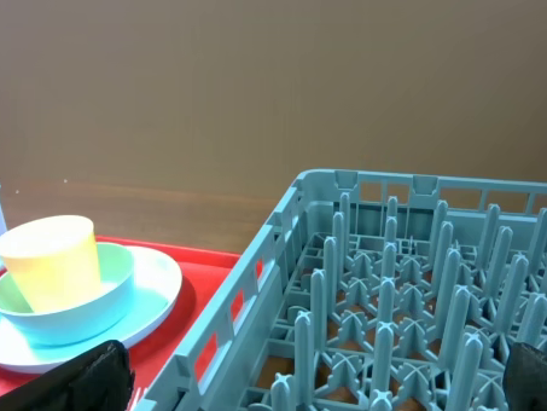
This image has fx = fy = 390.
Q1. Suppose two copies of the yellow cup slid sideways at the same speed in opposite directions. Which way, right or left, is the one that exits the photo last going?
A1. Right

Q2. After mirroring the image left-to-right, is the yellow cup on the right or left side?
A2. Right

